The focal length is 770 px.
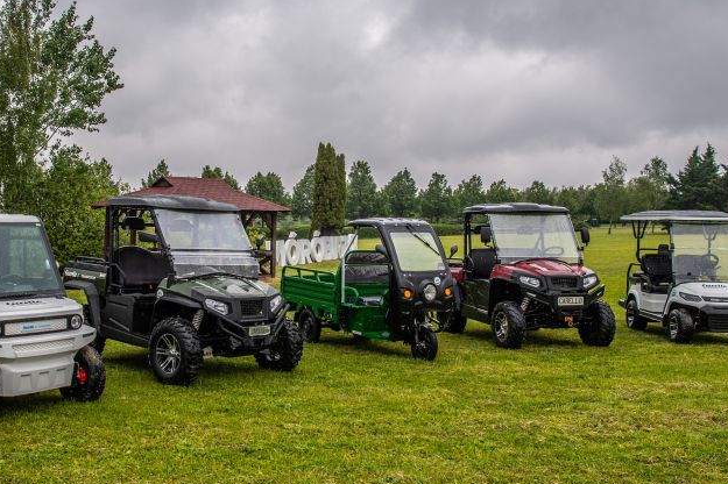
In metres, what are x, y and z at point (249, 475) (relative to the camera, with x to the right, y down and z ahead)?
(-0.90, 1.84, 5.96)

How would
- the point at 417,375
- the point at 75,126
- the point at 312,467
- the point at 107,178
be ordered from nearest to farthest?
the point at 312,467 → the point at 417,375 → the point at 75,126 → the point at 107,178

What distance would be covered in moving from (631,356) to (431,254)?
349 cm

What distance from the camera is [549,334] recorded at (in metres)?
15.0

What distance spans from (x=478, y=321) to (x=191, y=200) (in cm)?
711

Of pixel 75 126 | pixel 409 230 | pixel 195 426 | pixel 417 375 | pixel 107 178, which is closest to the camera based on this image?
pixel 195 426

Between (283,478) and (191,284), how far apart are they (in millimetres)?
4232

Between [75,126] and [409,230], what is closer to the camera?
[409,230]

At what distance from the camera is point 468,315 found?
47.5 feet

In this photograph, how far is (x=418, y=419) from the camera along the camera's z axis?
26.2 feet

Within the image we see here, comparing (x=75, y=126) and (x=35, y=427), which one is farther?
(x=75, y=126)

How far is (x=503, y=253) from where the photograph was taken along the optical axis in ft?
46.3

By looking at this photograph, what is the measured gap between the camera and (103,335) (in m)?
10.4

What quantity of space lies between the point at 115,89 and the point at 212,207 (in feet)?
40.1

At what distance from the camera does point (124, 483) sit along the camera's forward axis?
18.5 feet

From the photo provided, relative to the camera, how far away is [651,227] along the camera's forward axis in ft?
49.9

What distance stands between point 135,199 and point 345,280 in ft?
12.0

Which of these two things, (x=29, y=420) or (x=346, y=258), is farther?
(x=346, y=258)

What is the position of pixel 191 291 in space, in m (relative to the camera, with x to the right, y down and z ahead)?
(-2.17, 0.62, 9.45)

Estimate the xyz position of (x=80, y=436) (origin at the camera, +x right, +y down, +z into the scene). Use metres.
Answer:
(-2.61, 1.81, 6.82)

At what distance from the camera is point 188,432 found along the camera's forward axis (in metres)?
7.12

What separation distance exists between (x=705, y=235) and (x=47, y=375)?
39.5ft

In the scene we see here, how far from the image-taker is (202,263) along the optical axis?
10267 mm
